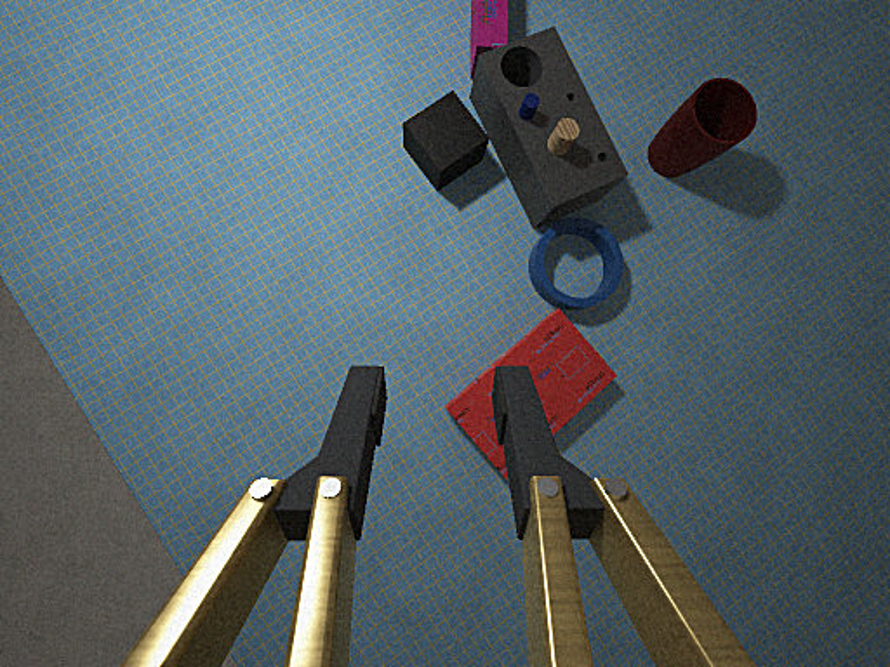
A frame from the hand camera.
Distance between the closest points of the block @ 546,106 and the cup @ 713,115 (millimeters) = 69
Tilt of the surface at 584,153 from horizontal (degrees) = 0
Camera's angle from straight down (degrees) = 7
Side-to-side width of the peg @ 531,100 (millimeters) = 15
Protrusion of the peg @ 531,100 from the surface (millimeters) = 18
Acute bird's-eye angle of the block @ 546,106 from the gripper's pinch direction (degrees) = 65
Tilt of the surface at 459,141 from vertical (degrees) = 90
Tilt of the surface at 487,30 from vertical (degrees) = 89
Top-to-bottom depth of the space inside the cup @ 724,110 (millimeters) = 77
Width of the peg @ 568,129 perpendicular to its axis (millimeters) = 21
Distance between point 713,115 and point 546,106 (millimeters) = 188
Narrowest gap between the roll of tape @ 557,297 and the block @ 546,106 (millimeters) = 8
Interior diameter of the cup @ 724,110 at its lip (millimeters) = 61
